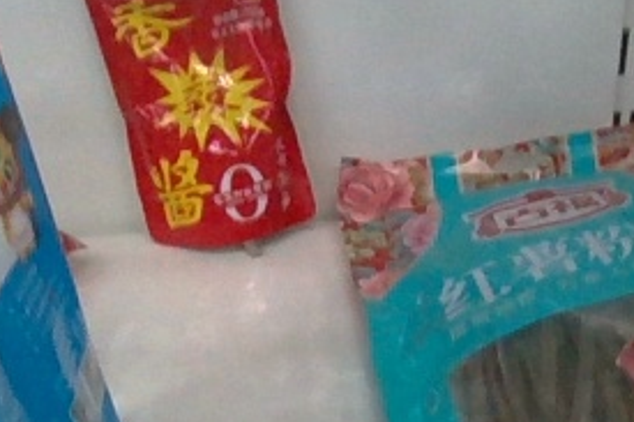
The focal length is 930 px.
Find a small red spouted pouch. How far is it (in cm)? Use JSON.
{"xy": [194, 47], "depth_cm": 48.0}
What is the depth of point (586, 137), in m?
0.526
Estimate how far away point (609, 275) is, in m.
0.385
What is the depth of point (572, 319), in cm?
36.4
